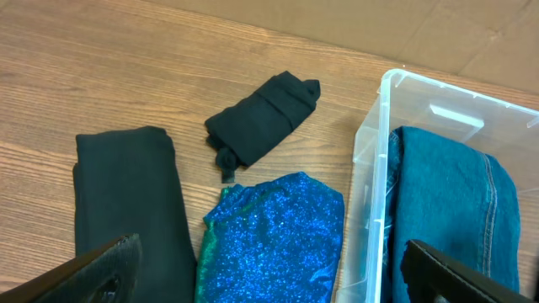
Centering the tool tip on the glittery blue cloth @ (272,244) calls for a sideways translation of 0.2 cm right.
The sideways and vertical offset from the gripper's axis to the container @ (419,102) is 22.9 cm right and 4.3 cm down.
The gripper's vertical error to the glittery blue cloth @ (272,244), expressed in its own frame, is 16.5 cm down.
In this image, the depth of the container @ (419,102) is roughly 41.9 cm.
